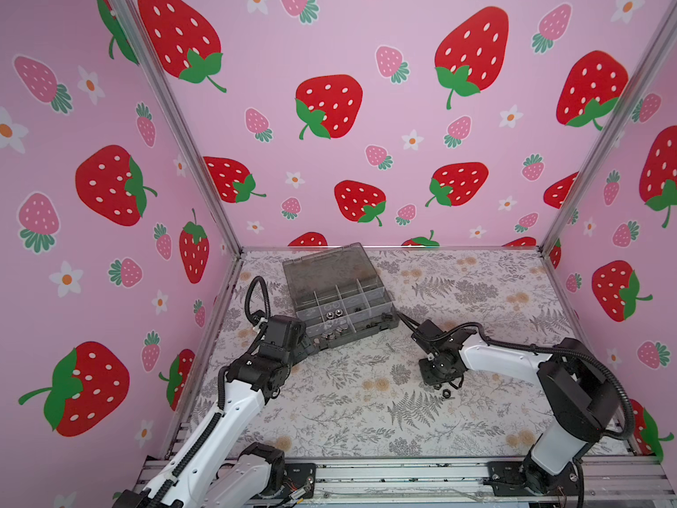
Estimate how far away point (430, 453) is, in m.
0.798
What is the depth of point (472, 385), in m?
0.901
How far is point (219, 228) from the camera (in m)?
1.157
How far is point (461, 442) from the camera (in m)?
0.808
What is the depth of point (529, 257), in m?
1.217
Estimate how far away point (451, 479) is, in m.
0.769
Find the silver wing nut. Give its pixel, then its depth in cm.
(329, 336), 98.2 cm
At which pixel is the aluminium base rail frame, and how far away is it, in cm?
(341, 492), 74.4 cm
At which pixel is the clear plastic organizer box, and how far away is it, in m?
(341, 297), 1.022 m
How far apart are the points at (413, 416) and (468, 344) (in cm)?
31.9
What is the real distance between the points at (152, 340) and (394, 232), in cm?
81.5
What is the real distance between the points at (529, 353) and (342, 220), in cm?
80.9
